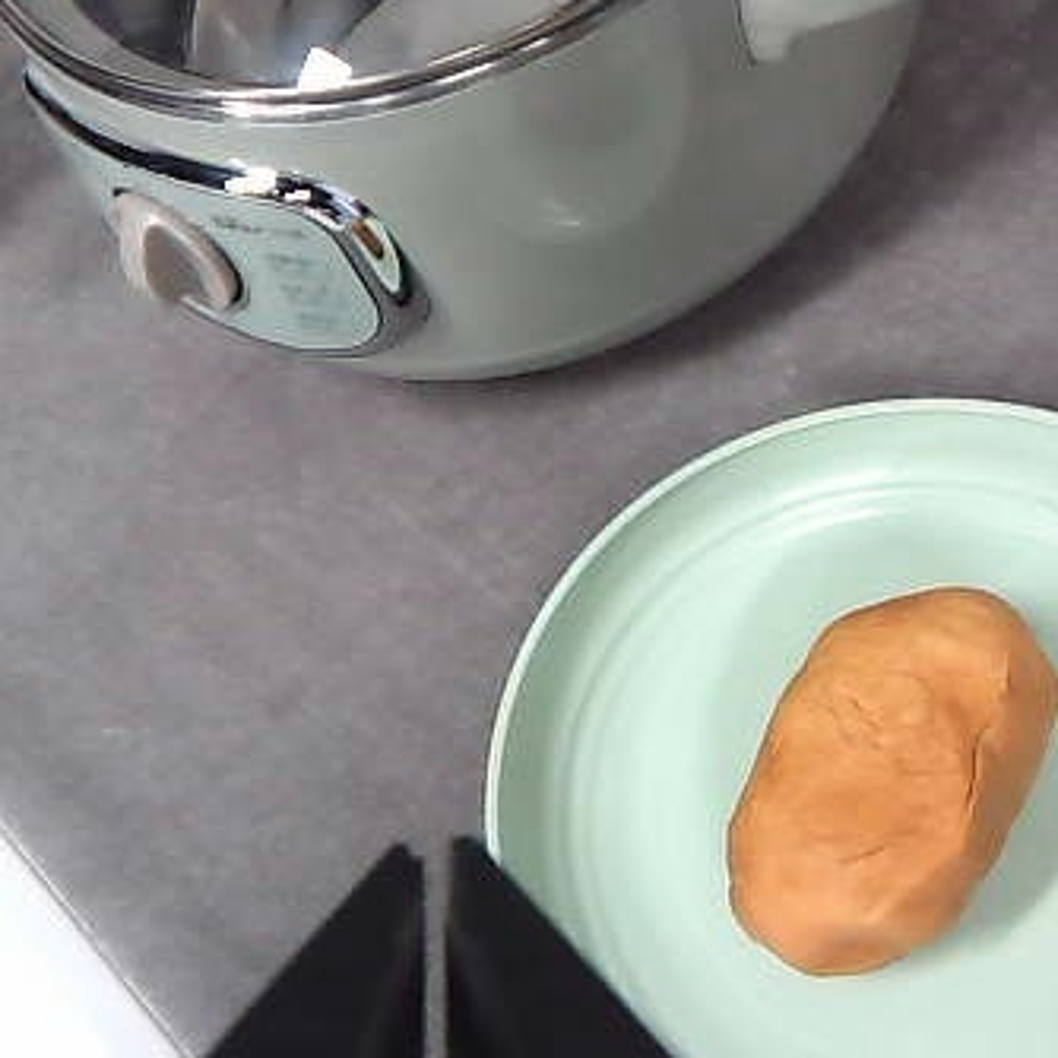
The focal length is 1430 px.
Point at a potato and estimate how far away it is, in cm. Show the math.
Pixel: (904, 742)
Opposite edges: (795, 963), (981, 592)
Apparent size = √((981 - 795)² + (963 - 592)²) = 415 px
True size ≈ 9.0 cm
Depth = focal length · true size / apparent size = 1430 · 9.0 / 415 = 31.0 cm
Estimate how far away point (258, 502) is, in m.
0.438
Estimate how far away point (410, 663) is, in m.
0.401
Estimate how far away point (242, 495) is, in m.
0.440
